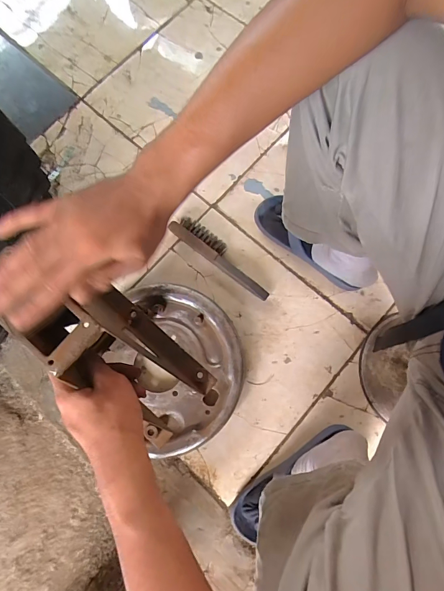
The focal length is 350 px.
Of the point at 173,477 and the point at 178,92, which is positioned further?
the point at 178,92

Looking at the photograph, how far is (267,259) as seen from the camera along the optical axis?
703mm

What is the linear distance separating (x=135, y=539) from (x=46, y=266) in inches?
8.12

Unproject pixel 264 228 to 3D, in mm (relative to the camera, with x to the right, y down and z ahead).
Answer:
(85, -135, 693)

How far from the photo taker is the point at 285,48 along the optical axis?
0.779 ft

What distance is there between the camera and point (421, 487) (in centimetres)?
30.0

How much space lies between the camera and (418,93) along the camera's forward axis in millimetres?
276

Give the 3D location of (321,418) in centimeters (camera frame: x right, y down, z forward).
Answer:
(18.0, 22.2, 63.7)

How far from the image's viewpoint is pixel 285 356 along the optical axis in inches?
25.99

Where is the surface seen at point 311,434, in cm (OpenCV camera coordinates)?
(16.1, 24.9, 63.0)

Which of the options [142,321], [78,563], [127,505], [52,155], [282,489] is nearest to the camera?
[127,505]

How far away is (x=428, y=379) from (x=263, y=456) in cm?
32.6

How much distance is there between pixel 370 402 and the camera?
0.64 metres

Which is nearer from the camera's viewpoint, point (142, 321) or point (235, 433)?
point (142, 321)

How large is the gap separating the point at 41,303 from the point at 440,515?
1.153 ft

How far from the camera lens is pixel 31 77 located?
2.468ft

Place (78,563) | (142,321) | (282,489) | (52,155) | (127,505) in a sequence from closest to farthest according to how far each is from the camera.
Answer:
(127,505) < (142,321) < (282,489) < (78,563) < (52,155)

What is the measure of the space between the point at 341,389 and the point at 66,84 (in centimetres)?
86.2

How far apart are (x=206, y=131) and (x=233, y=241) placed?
433mm

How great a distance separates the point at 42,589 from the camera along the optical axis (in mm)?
587

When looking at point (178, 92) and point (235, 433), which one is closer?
point (235, 433)

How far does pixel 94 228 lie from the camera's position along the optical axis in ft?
0.89

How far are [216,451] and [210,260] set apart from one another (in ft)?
1.16
